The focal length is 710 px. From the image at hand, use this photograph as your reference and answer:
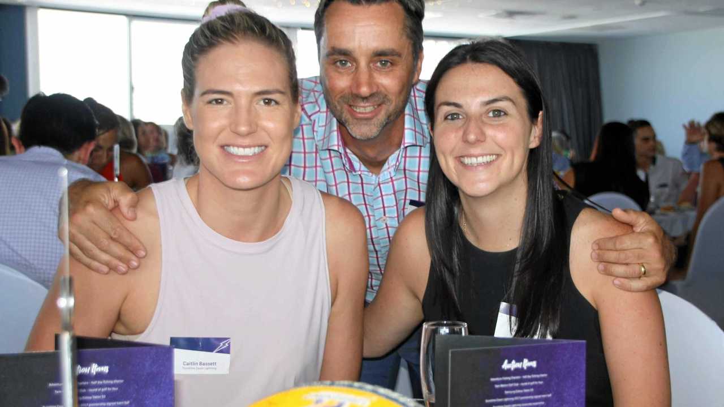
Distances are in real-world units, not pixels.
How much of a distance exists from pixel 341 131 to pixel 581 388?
1.57 meters

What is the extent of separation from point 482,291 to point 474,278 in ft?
0.13

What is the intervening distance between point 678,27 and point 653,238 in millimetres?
14696

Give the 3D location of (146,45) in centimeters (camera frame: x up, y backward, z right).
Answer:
(278, -1253, -379)

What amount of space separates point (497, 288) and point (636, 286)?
335 mm

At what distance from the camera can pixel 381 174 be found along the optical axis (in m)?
2.37

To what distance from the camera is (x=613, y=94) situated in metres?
17.1

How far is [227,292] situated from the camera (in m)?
1.59

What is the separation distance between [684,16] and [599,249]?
1313 centimetres

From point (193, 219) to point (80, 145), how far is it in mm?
2150

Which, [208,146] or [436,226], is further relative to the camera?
[436,226]

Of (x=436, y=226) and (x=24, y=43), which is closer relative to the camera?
(x=436, y=226)

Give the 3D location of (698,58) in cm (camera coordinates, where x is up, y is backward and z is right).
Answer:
(303, -1488, 704)

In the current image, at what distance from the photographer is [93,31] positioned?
39.5ft

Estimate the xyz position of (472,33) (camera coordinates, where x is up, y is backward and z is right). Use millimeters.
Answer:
(3576, -14945, 2323)

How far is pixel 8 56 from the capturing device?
11.3 m

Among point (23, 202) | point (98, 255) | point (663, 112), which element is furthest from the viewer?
point (663, 112)

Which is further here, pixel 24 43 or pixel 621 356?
pixel 24 43

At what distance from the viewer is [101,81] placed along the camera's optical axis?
1216 cm

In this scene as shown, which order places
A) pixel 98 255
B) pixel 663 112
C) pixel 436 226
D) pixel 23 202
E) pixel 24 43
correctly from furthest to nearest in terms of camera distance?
pixel 663 112
pixel 24 43
pixel 23 202
pixel 436 226
pixel 98 255

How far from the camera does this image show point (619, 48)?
55.0 feet

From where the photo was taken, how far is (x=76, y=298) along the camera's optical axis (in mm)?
1510

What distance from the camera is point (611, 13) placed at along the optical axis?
42.2 ft
